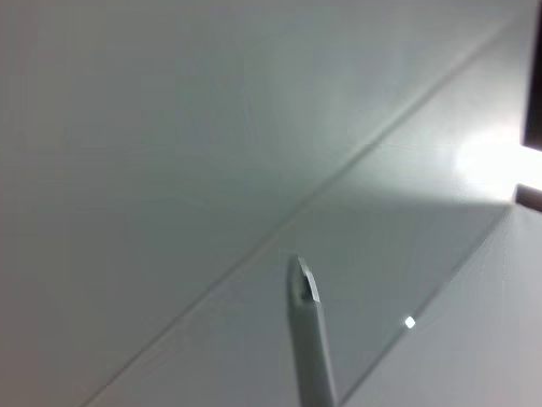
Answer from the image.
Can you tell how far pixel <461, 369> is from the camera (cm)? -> 100.7 cm
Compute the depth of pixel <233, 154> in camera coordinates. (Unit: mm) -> 584 mm
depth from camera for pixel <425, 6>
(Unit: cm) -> 76.2 cm
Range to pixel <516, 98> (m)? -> 1.109 m
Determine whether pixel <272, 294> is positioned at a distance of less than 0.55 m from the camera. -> no
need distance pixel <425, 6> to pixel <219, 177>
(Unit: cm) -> 34.9 cm
